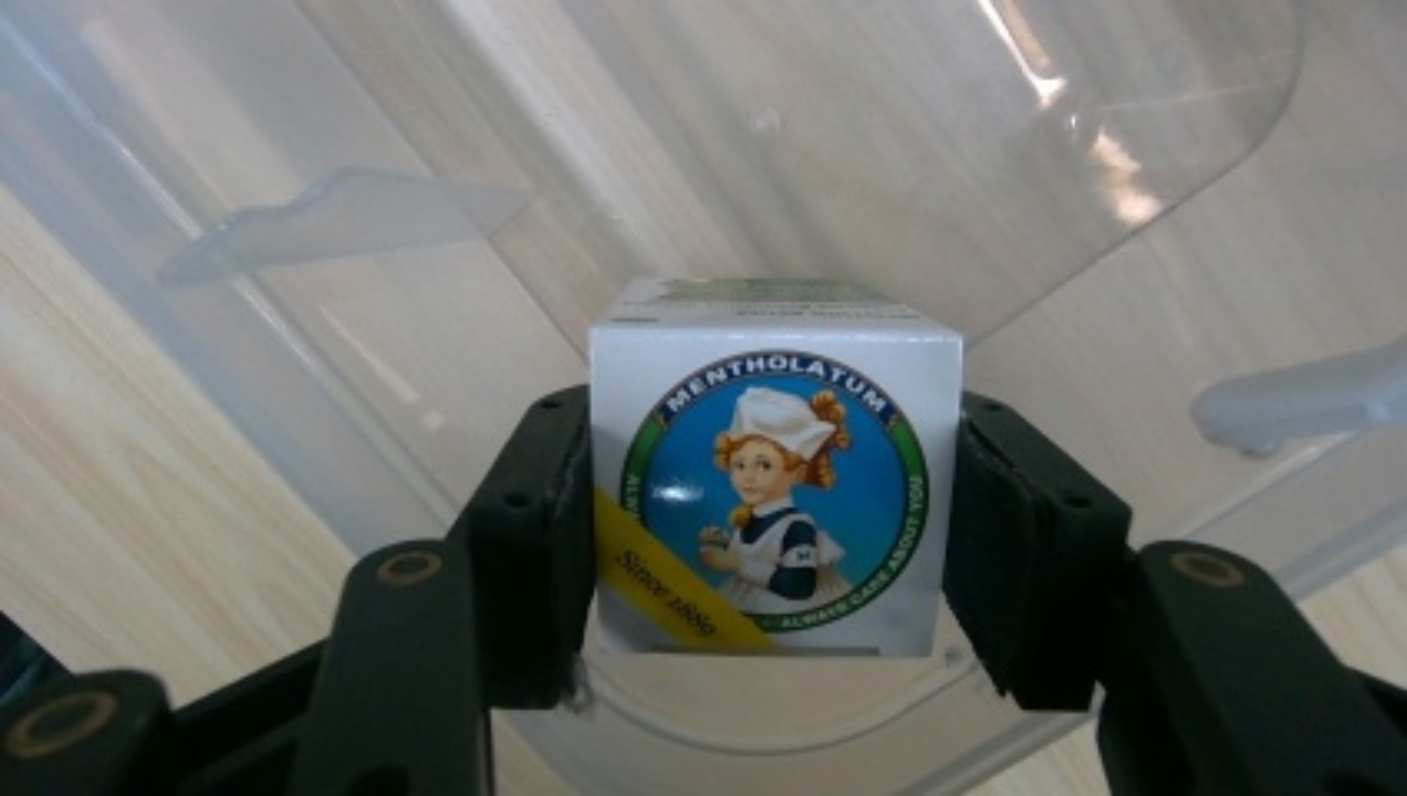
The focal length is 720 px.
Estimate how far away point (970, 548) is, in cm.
8.5
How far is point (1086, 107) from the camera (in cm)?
16.4
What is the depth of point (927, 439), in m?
0.088
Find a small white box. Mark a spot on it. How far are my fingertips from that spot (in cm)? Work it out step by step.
Where the fingertips would meet: pixel (759, 439), depth ≈ 11.2 cm
Small white box: pixel (778, 383), depth ≈ 8.6 cm
Forward = object depth - fingertip depth = 8.6 - 11.2 = -2.6 cm
Right of the fingertips ≈ 0.0 cm
Down from the fingertips ≈ -0.8 cm
Straight-line distance = sqrt(forward^2 + right^2 + down^2) = sqrt((-2.6)^2 + 0.0^2 + (-0.8)^2) = 2.7 cm
